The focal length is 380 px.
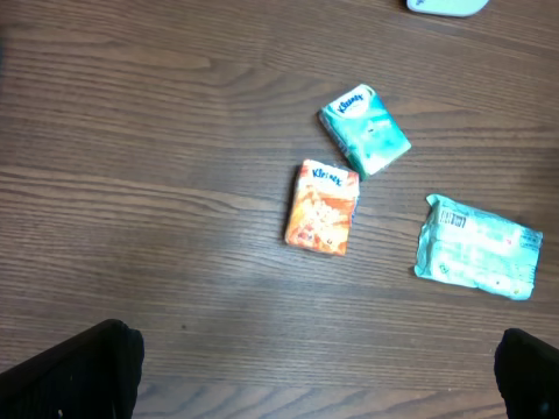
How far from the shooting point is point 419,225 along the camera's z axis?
0.357 metres

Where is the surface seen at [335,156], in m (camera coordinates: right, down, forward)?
(0.054, -0.050, 0.355)

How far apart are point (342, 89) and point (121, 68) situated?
19.9cm

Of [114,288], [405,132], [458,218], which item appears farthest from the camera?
[405,132]

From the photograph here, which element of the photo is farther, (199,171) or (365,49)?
(365,49)

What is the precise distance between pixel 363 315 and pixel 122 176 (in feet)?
0.794

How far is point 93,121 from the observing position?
0.332 m

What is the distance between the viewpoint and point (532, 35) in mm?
404

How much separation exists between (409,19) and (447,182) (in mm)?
177

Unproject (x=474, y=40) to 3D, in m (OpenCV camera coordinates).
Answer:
(0.213, -0.186, 0.393)

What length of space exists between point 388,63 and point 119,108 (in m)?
0.257

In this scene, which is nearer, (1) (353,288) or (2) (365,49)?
(1) (353,288)

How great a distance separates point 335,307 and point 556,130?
31.7cm

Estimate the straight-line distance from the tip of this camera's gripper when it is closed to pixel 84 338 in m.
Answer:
0.051

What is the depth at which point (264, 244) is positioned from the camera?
0.336m

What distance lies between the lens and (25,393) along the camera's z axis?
0.067m

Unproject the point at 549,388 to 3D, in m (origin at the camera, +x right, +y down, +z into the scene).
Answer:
(0.053, 0.036, 0.069)

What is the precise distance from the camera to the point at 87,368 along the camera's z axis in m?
0.083

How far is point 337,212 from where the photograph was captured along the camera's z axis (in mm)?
317

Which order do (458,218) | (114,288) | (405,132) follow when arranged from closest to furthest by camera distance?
(114,288), (458,218), (405,132)

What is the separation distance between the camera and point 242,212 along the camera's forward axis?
13.28 inches

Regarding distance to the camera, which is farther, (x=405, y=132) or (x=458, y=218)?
(x=405, y=132)

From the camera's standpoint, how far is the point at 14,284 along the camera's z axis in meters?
0.309

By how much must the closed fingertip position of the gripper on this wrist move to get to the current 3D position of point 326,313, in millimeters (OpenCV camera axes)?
(34, 59, 240)

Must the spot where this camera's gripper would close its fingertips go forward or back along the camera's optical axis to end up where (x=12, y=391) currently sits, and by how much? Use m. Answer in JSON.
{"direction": "back", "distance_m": 0.030}

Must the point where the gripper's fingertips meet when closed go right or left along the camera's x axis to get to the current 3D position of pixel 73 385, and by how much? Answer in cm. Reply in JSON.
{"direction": "left", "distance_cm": 4.9}

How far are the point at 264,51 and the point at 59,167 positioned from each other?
0.203 metres
